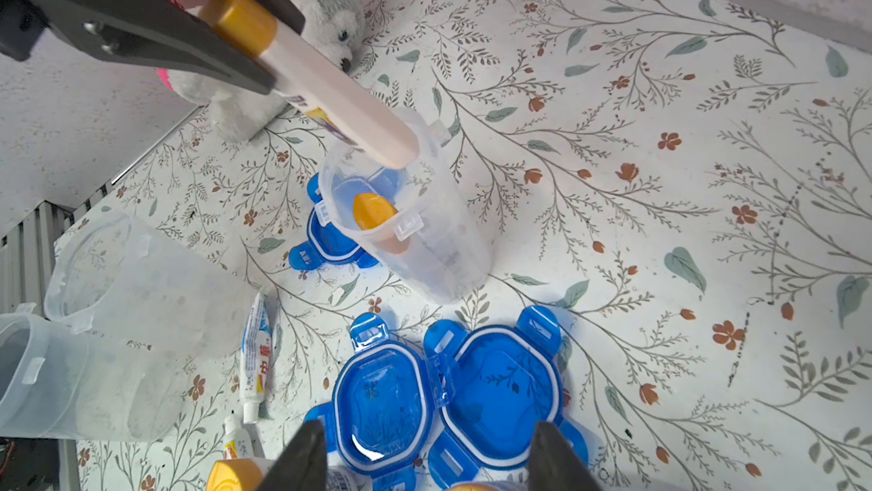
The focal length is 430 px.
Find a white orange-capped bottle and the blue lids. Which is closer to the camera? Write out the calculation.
White orange-capped bottle: at (336, 97), depth ≈ 18.5 cm
Blue lids: at (492, 393), depth ≈ 30.6 cm
Depths: 18.5 < 30.6
Closer: white orange-capped bottle
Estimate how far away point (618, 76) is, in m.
0.39
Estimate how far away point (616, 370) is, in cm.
28.7
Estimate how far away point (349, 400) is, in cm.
34.0
